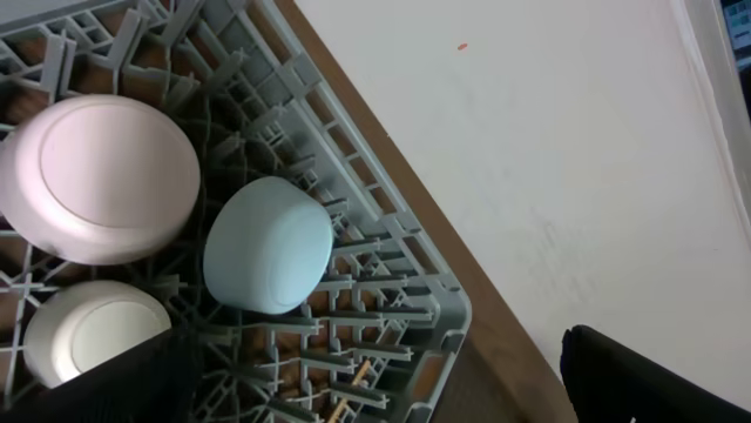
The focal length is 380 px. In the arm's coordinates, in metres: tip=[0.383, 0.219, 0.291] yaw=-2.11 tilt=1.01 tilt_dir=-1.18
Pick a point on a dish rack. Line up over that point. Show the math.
Dish rack: pixel (204, 58)
Going straight down, the gripper lands at: (121, 329)
Error right in the image ≈ 0.026 m
Error up in the image ≈ 0.262 m
Image right, in the arm's axes = (cos(yaw), sin(yaw)) = (cos(-2.11), sin(-2.11)) = (-0.513, -0.858)
Image up, in the arm's axes = (-sin(yaw), cos(yaw)) = (0.858, -0.513)
Move = error right × image right + error up × image up = 0.026 × (-0.513, -0.858) + 0.262 × (0.858, -0.513) = (0.211, -0.157) m
Target = tip + move = (0.383, 0.219) + (0.211, -0.157) = (0.594, 0.062) m
Distance to move = √(0.211² + (-0.157)²) = 0.263 m
Lined up to begin with (within 0.02 m)? 0.263 ≥ 0.02, so no
